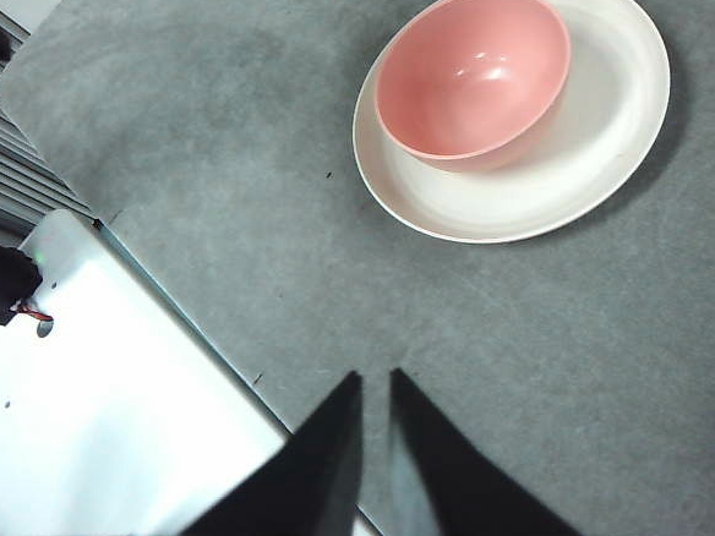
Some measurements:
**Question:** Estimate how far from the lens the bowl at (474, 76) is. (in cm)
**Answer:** Roughly 38.0cm.

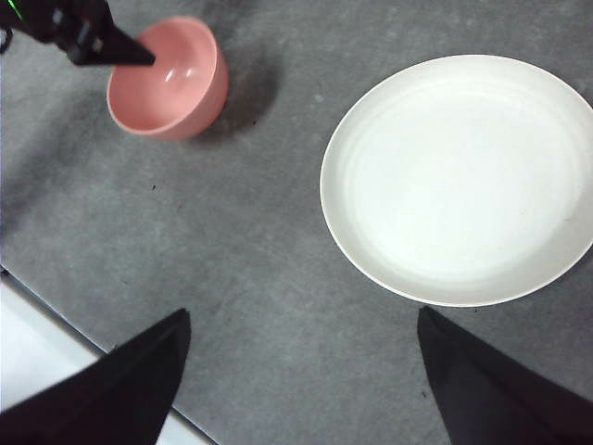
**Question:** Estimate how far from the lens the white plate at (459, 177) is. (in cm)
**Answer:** Roughly 32.6cm.

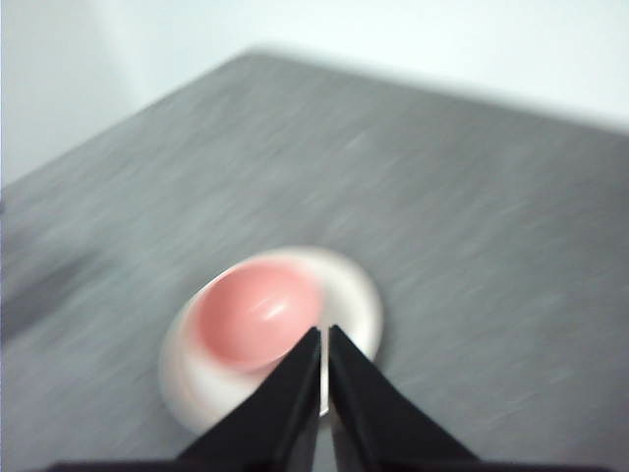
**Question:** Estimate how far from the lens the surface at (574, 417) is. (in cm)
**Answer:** Roughly 36.1cm.

